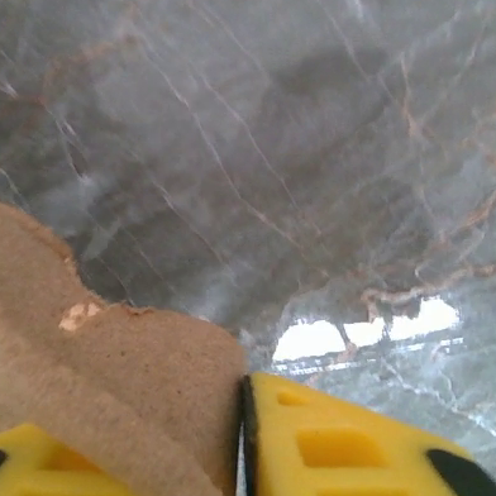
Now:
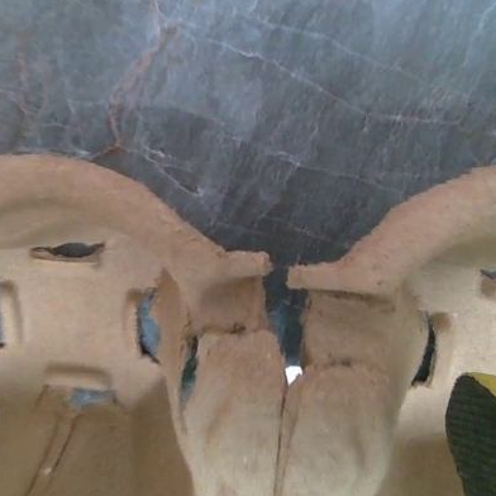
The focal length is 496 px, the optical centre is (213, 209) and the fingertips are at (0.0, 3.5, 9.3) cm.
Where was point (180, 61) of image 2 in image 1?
[124, 67]
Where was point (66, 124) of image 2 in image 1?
[9, 57]
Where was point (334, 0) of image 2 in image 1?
[266, 96]
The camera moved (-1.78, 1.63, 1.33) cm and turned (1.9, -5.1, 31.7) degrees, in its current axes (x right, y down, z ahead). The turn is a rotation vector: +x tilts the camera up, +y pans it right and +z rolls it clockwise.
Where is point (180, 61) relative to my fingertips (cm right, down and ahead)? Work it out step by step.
In image 1: (124, 67)
Lens distortion: small
Without the rotation = (124, 67) rotated by (-1.9, 5.1, -31.7) degrees = (112, 140)
Disparity in y = 140 - 61 = 79 px
Pixels from centre = 140 - 209 = -69 px
Depth = (focal length × move down - pixels from centre × move ahead) / disparity = (496 × 1.63 - (-69) × 1.33) / 79 = (808.48 - (-91.77)) / 79 = 900.25 / 79 = 11.4 cm
Right of the camera = (x - centre x) × depth / focal length = (180 - 213) × 11.4 / 496 = -0.8 cm
Down from the camera = (y - centre y) × depth / focal length = (61 - 209) × 11.4 / 496 = -3.4 cm
From the fingertips = (right, down, depth) - fingertips = (-0.8, -3.4, 11.4) - (0.0, 3.5, 9.3) = (-0.8, -6.9, 2.1) cm
Between the fingers? no
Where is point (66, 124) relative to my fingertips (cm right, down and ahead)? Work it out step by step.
In image 1: (9, 57)
Lens distortion: small
Without the rotation = (9, 57) rotated by (-1.9, 5.1, -31.7) degrees = (16, 192)
Disparity in y = 192 - 124 = 68 px
Pixels from centre = 192 - 209 = -17 px
Depth = (focal length × move down - pixels from centre × move ahead) / disparity = (496 × 1.63 - (-17) × 1.33) / 68 = (808.48 - (-22.61)) / 68 = 831.09 / 68 = 12.2 cm
Right of the camera = (x - centre x) × depth / focal length = (66 - 213) × 12.2 / 496 = -3.6 cm
Down from the camera = (y - centre y) × depth / focal length = (124 - 209) × 12.2 / 496 = -2.1 cm
From the fingertips = (right, down, depth) - fingertips = (-3.6, -2.1, 12.2) - (0.0, 3.5, 9.3) = (-3.6, -5.6, 2.9) cm
Between the fingers? no
